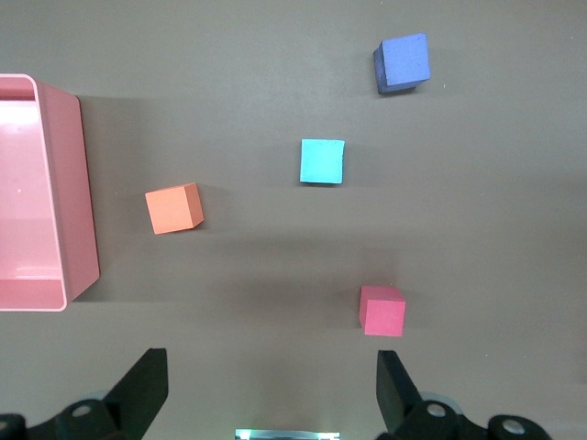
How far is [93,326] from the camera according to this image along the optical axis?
0.618 metres

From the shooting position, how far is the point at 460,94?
53.2 cm

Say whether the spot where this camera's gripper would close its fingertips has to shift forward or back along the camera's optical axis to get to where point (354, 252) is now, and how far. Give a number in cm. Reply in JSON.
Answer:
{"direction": "forward", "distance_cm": 41.9}

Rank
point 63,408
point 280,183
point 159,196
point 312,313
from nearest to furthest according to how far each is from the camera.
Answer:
1. point 159,196
2. point 280,183
3. point 312,313
4. point 63,408

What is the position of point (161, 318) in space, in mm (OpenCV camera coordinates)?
(-233, 164, 613)

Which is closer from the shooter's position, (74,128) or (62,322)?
(74,128)

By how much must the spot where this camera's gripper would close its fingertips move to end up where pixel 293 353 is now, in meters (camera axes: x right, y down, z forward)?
(0.004, 0.165, 0.458)

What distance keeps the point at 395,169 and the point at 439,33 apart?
0.205 meters

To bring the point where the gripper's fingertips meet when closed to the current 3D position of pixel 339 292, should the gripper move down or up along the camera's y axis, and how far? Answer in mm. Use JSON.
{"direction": "down", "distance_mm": 54}

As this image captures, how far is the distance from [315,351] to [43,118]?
0.534 m

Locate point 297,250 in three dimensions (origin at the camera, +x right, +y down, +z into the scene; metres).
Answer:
(0.002, 0.044, 0.584)

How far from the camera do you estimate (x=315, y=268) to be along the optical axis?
590 mm

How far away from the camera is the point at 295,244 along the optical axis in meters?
0.582

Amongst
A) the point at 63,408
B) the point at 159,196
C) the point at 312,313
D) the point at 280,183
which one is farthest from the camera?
the point at 63,408

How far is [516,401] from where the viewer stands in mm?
633

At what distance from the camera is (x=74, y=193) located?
523 mm

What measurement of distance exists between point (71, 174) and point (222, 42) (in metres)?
0.294

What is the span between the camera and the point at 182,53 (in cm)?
52.6

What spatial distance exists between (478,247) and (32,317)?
0.770m

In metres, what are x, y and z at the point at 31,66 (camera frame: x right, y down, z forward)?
(-0.400, -0.238, 0.533)

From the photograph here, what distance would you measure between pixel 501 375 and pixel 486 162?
377mm

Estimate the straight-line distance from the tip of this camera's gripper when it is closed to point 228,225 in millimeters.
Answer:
429

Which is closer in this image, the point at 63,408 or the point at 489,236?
the point at 489,236

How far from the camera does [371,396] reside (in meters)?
0.636

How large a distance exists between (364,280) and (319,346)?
0.142 meters

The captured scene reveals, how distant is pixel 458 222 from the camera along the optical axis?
0.571 m

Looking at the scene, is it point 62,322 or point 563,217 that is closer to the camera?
point 563,217
